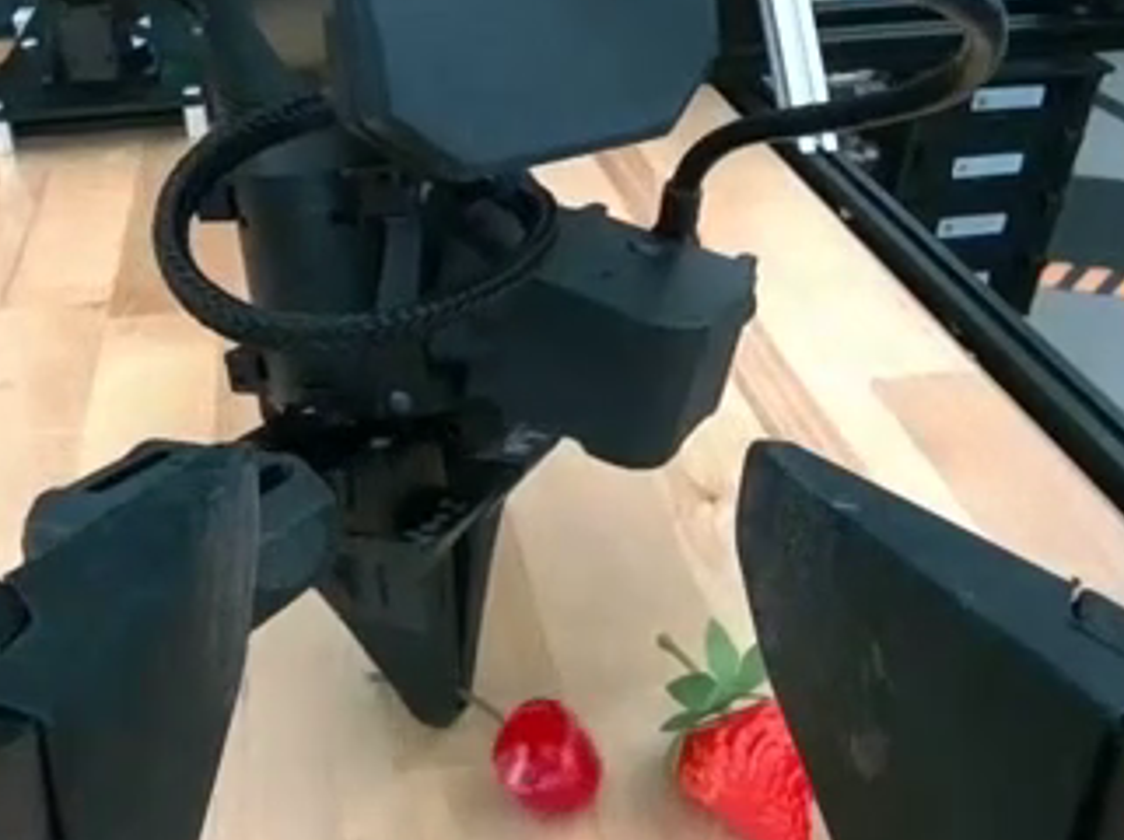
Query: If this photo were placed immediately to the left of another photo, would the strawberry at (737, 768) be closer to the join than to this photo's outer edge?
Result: Yes
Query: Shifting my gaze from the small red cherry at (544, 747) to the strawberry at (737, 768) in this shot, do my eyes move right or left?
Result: Right
